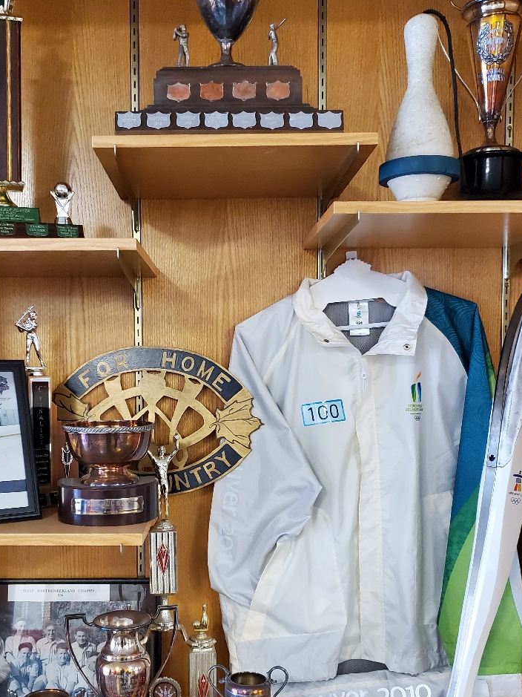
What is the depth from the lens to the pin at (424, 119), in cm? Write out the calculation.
Opposite edges: (431, 14), (398, 200)
Physical span across the line of sight ≈ 30.8 cm
Apparent span = sqrt((431 - 398)^2 + (200 - 14)^2) = 189 px
Focal length ≈ 740 px
Depth = focal length * physical span / apparent span = 740 * 30.8 / 189 = 120.6 cm
